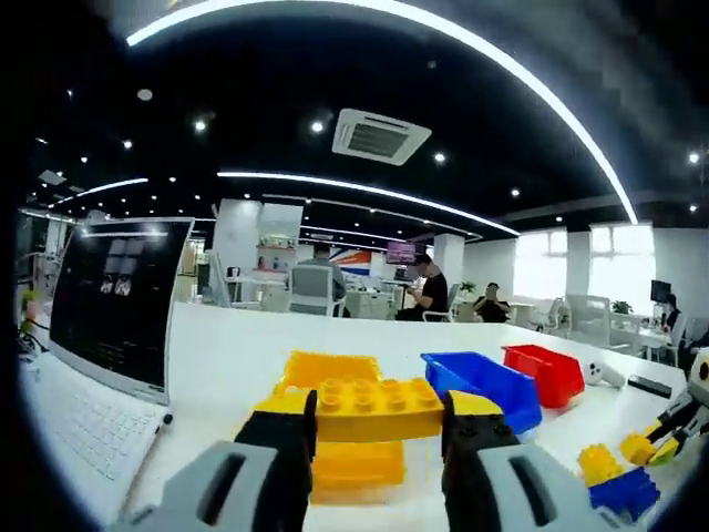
For the long yellow studded plastic block seen at (379,408) versus the white tabletop seen at (237,355), closer to the camera is the long yellow studded plastic block.
Relative to the camera, the spot at (263,224) sits at a depth of 3607 mm.
Of the spot at (211,239) and the spot at (294,324), the one farther from the camera is the spot at (211,239).
The real-world distance between the white tabletop seen at (237,355) and the long yellow studded plastic block seen at (379,408) is approximately 431 mm.
Of the spot at (389,338) and the spot at (434,183), the camera is farther from the spot at (434,183).
The camera is separated from the spot at (439,197) by 4124 mm.
The spot at (237,396) sits 273 mm from the camera.
